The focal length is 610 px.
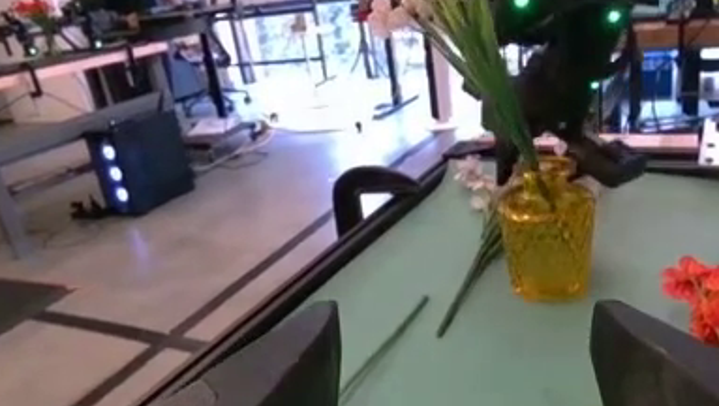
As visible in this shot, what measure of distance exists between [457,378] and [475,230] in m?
0.226

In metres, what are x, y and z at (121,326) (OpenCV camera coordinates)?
(-0.862, 0.449, 2.268)

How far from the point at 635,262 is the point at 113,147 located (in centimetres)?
320.3

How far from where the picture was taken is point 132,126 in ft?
10.984

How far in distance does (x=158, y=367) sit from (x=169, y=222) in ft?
4.581

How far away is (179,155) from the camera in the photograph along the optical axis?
141.82 inches

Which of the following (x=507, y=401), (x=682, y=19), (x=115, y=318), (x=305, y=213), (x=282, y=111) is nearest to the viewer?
(x=507, y=401)

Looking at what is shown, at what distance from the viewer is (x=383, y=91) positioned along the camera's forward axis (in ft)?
16.496

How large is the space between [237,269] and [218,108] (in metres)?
2.426

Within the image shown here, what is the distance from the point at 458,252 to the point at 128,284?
232.3 centimetres

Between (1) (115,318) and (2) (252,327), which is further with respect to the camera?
(1) (115,318)

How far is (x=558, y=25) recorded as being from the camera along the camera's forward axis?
0.438 m

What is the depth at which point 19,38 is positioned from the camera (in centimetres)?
351.4

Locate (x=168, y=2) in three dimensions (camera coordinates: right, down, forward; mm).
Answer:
(-1143, -1201, 3803)

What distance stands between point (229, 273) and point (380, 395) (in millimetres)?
2259

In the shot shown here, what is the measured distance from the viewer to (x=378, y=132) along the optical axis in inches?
169.95

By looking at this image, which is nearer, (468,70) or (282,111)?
(468,70)

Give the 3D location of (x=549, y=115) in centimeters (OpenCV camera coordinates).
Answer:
(14.7, -6.7, 46.2)

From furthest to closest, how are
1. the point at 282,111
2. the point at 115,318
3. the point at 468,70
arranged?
the point at 282,111 > the point at 115,318 > the point at 468,70

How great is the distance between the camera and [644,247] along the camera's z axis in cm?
50.3

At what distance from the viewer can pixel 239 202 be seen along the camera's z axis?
3.383 meters

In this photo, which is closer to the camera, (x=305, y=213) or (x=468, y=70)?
(x=468, y=70)

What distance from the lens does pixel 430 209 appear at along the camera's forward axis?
0.656 meters
